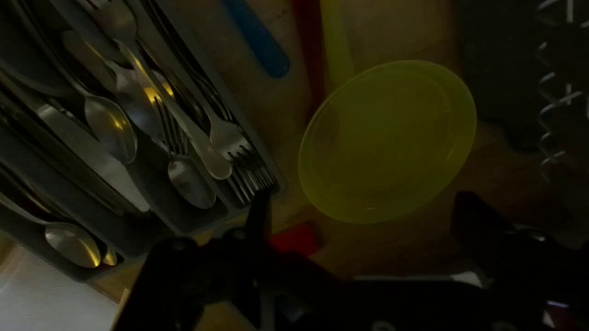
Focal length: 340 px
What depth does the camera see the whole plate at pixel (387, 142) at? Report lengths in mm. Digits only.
356

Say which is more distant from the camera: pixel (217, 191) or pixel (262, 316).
pixel (217, 191)

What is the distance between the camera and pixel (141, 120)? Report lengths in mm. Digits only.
290

